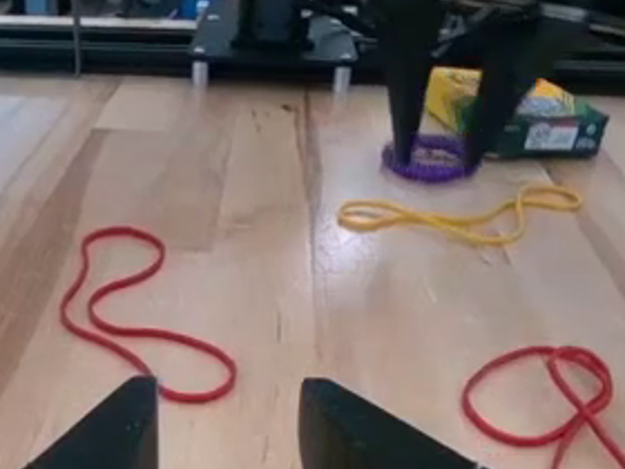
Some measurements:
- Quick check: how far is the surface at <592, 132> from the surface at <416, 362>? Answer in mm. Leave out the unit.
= 252
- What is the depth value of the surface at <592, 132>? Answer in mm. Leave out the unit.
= 474
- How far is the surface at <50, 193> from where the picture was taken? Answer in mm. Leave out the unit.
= 379
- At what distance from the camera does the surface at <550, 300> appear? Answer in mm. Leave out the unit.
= 334
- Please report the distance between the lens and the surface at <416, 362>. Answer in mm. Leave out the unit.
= 283
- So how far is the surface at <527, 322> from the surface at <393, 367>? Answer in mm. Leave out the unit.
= 68
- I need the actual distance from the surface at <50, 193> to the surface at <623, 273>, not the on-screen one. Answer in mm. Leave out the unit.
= 284
